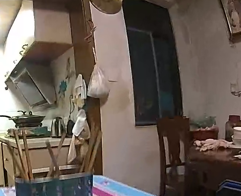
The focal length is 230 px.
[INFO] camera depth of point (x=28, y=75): 2.4 m.
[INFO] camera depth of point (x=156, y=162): 2.1 m.
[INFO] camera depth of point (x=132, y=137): 1.9 m.
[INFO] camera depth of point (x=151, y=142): 2.1 m.
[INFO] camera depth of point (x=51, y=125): 2.4 m.
